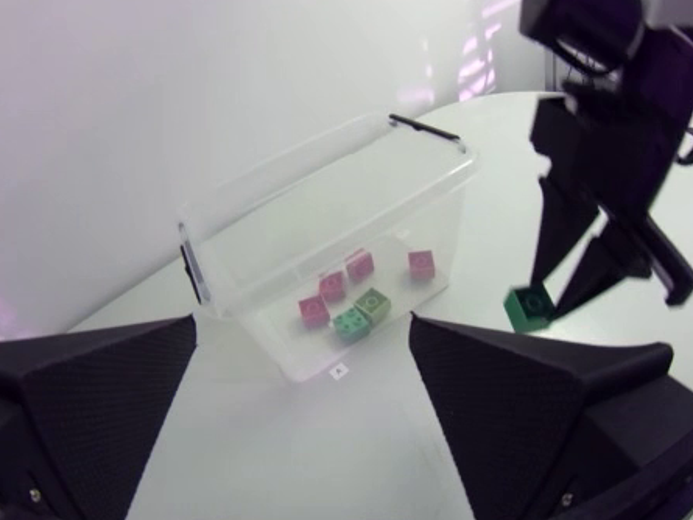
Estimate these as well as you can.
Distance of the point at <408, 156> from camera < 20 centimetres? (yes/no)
No.
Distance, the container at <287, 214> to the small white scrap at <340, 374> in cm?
20.2 centimetres.
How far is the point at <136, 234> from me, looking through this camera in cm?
52.9 centimetres.
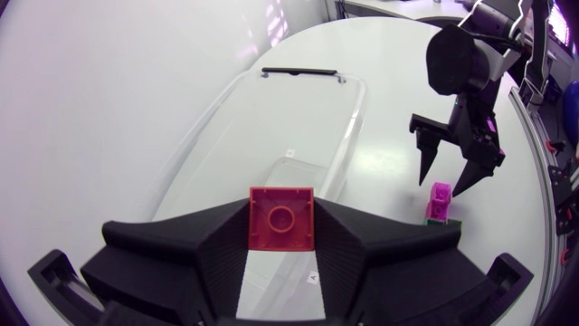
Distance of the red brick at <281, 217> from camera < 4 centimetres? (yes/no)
No.
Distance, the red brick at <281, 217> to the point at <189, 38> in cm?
52.5 centimetres.
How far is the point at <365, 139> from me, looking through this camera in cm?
37.0 centimetres.
